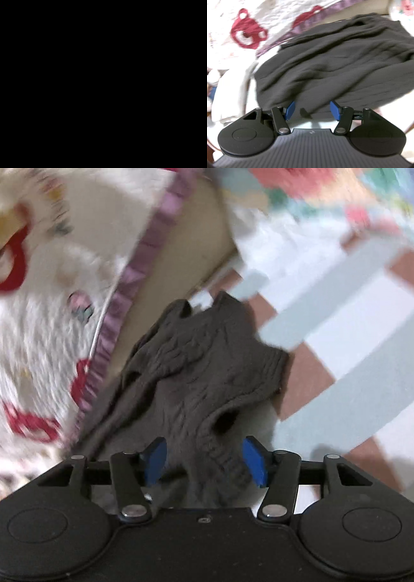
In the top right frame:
Give me the range from the camera to the dark grey knitted sweater near (329, 62). I need it in meters. Roughly is fine.
approx. 0.25 meters
how far is the white garment near (230, 93) from the dark grey knitted sweater near (329, 62) in real life
I need it in meters. Roughly is fine.
approx. 0.36 meters
Depth reading at the point at (246, 122), in meters? Roughly is fine.
approx. 0.06 meters
depth from camera for the point at (359, 8)
I need it in meters. Roughly is fine.
approx. 0.36 meters
is the white garment near (230, 93) closer than 0.5 meters to the camera
yes
Between the point at (274, 40) and the point at (351, 103), which is further from where the shot was taken?
the point at (274, 40)
